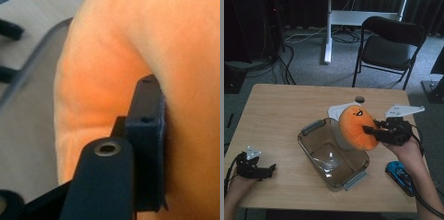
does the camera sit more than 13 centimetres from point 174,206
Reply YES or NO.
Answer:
NO
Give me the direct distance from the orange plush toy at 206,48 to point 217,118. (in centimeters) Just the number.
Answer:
1.9
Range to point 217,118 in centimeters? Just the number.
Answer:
8.3
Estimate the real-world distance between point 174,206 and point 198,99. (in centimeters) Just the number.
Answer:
3.1
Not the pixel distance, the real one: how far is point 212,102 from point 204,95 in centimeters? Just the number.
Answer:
0.3
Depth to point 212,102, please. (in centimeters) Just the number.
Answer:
8.3
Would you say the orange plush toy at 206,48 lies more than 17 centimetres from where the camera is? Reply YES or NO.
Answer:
NO
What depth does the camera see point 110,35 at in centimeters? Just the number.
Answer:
10.7
